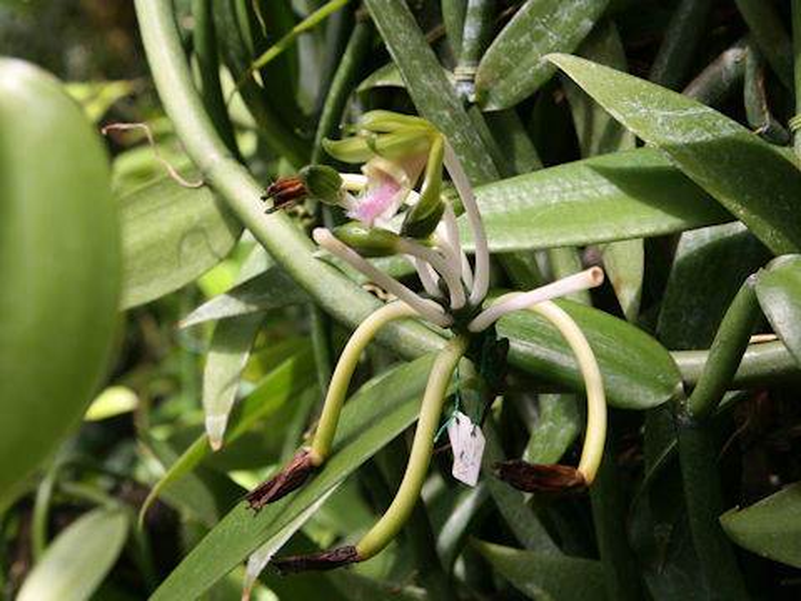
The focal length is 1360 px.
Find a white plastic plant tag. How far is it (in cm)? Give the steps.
Position in the image: (466, 448)
Endpoints: (461, 413), (469, 484)
Apparent size = √((469 − 461)² + (484 − 413)²) = 71 px
Actual size ≈ 2.2 cm
Depth = focal length × actual size ÷ apparent size = 1360 × 2.2 ÷ 71 = 42.1 cm
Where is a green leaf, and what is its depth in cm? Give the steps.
Position in the image: (593, 202)
Endpoints: (459, 222), (703, 192)
Apparent size = √((703 − 459)² + (222 − 192)²) = 246 px
Actual size ≈ 8.2 cm
Depth = focal length × actual size ÷ apparent size = 1360 × 8.2 ÷ 246 = 45.3 cm
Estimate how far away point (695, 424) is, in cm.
43.4
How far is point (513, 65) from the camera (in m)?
0.51
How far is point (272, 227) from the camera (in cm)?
50.1
